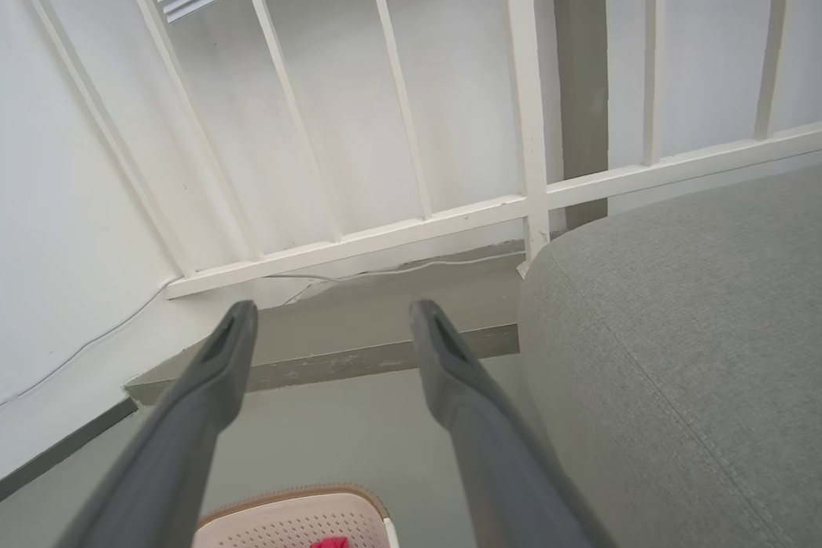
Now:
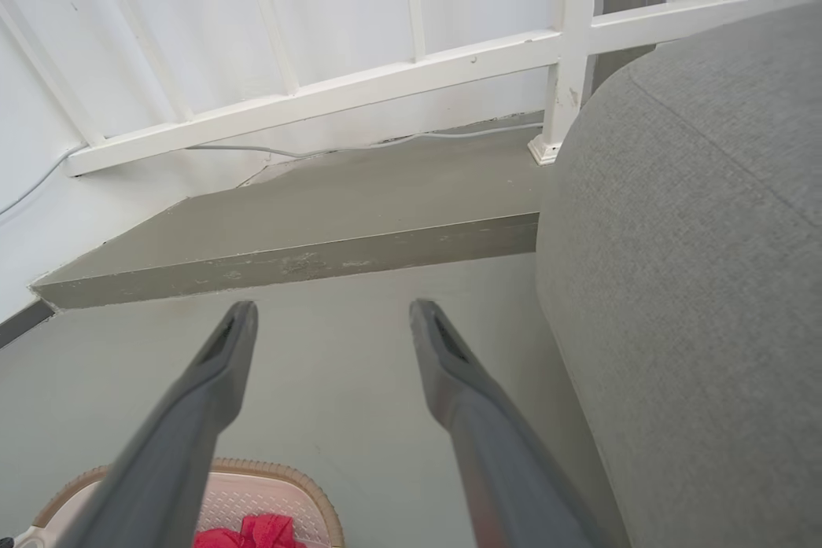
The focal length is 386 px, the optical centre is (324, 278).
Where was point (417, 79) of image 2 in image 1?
[426, 230]
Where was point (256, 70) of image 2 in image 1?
[305, 218]
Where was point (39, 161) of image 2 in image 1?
[146, 289]
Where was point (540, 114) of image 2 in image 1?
[526, 243]
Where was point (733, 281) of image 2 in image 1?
[588, 363]
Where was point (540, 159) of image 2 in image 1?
[525, 279]
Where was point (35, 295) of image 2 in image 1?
[126, 393]
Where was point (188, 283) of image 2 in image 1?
[254, 382]
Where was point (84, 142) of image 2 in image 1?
[180, 275]
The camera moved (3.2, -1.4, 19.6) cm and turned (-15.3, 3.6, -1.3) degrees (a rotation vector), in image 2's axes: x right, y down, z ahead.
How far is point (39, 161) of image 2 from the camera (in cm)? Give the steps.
In image 1: (146, 289)
Lens distortion: too large to triangulate
Estimated depth ≈ 68.9 cm
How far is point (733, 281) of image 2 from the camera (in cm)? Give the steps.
In image 1: (588, 363)
Lens distortion: too large to triangulate
Estimated depth ≈ 15.9 cm
